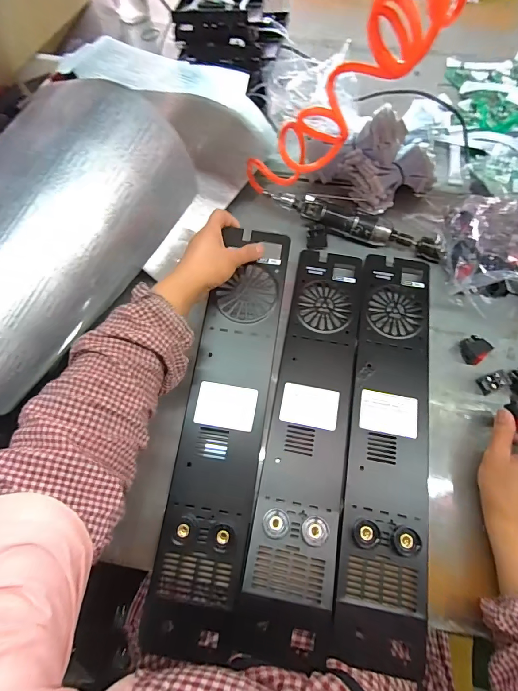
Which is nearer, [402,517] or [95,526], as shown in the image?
[95,526]

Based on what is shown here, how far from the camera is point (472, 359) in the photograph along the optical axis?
0.480m

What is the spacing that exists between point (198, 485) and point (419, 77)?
35.50 inches

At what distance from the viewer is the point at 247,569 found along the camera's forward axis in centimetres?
38.4

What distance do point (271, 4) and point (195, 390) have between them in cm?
73.9

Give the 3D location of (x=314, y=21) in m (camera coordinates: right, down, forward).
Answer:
(0.125, -0.735, 0.805)

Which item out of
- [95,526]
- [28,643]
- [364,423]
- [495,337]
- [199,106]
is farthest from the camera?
[199,106]

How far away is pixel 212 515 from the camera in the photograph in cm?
40.3

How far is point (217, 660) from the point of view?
36.4 centimetres

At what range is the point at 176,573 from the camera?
386 mm

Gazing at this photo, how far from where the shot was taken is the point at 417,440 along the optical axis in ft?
1.444

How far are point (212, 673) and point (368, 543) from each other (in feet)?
0.655

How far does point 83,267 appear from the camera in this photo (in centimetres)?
38.6

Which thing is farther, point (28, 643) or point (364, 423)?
point (364, 423)

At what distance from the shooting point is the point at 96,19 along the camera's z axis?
2.874 ft

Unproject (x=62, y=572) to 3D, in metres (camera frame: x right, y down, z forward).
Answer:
(-0.130, 0.150, 0.235)

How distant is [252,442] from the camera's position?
1.381 feet

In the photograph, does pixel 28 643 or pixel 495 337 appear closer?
pixel 28 643

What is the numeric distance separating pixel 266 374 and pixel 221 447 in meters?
0.102

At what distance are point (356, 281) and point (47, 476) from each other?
0.446m

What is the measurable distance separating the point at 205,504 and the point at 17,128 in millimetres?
502

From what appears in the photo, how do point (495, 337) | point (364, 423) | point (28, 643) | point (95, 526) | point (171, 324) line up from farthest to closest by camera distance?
1. point (495, 337)
2. point (364, 423)
3. point (171, 324)
4. point (95, 526)
5. point (28, 643)

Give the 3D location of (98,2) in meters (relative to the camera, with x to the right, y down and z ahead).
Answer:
(-0.390, -0.836, 0.866)
